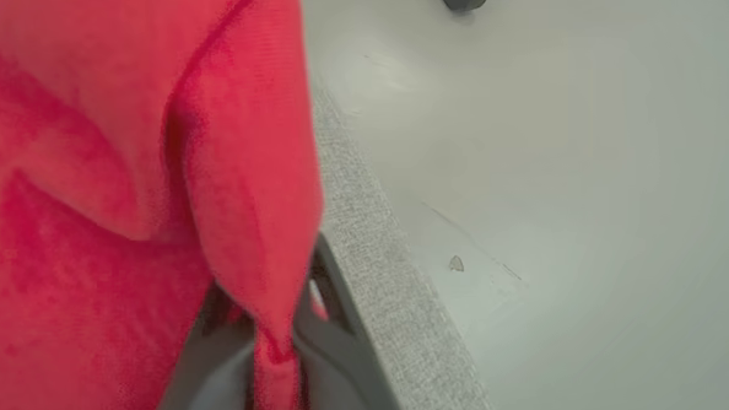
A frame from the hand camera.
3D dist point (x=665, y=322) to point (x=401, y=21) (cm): 40
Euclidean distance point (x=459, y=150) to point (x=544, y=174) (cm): 9
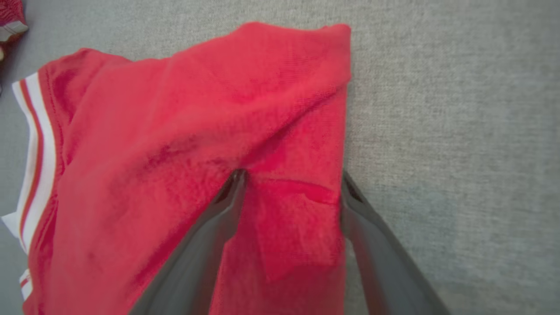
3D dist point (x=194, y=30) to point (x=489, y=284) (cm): 20
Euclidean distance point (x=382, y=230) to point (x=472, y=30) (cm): 9
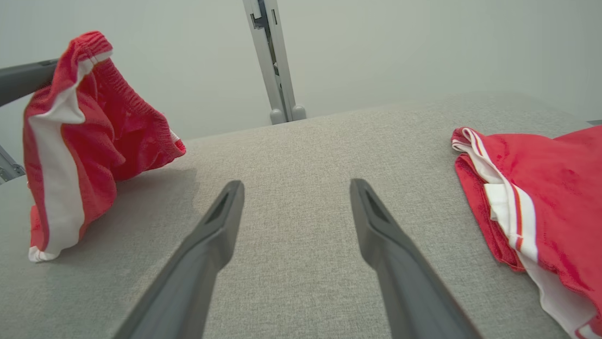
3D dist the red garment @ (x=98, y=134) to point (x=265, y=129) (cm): 27
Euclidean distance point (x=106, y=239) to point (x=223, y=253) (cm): 30
